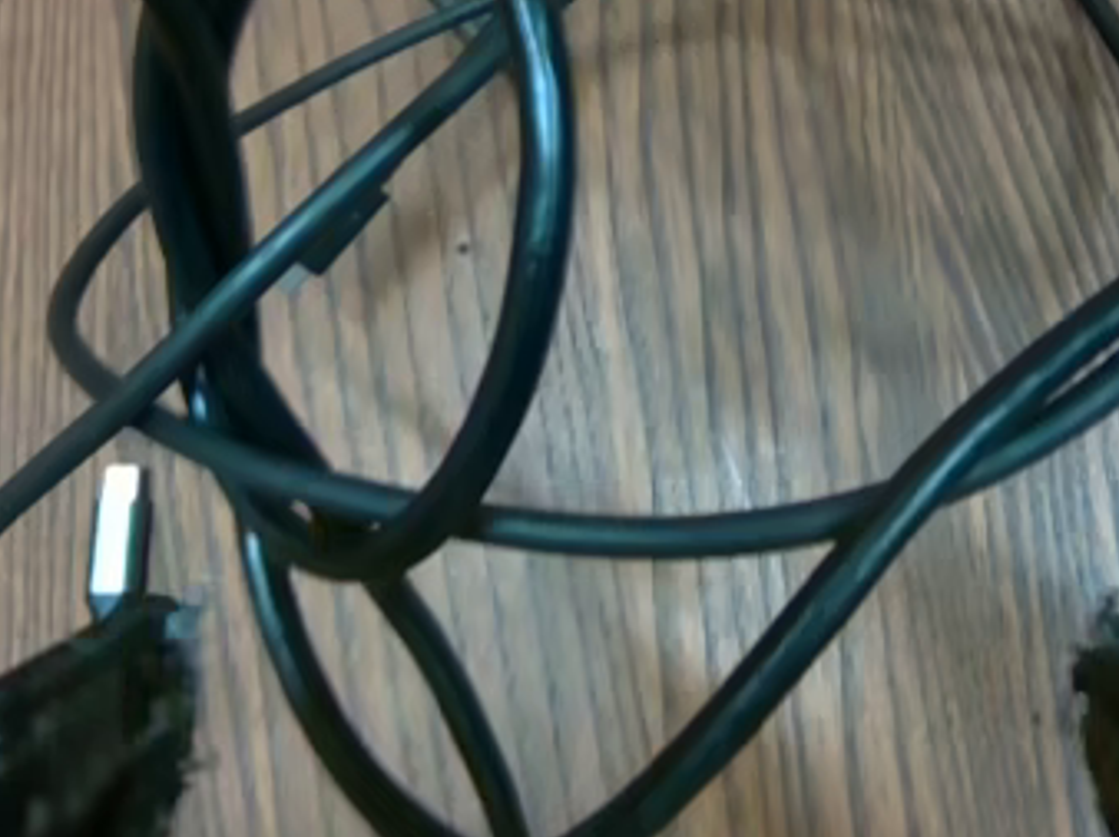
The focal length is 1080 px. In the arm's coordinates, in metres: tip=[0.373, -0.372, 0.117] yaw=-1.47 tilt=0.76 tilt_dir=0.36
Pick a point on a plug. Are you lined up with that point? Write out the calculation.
Plug: at (114, 537)
Going straight down, the gripper lands at: (791, 621)
Gap right in the picture ≈ -0.148 m
Gap up in the picture ≈ 0.016 m
Picture right, in the arm's axes = (cos(yaw), sin(yaw)) = (cos(-1.47), sin(-1.47)) = (0.101, -0.995)
Picture up, in the arm's axes = (-sin(yaw), cos(yaw)) = (0.995, 0.101)
Move = gap right * picture right + gap up * picture up = -0.148 * (0.101, -0.995) + 0.016 * (0.995, 0.101) = (0.001, 0.149) m
Goal = tip + move = (0.373, -0.372) + (0.001, 0.149) = (0.374, -0.223) m
Distance to move = sqrt(0.001^2 + 0.149^2) = 0.149 m
Lined up (within 0.02 m)? 0.149 >= 0.02, so no
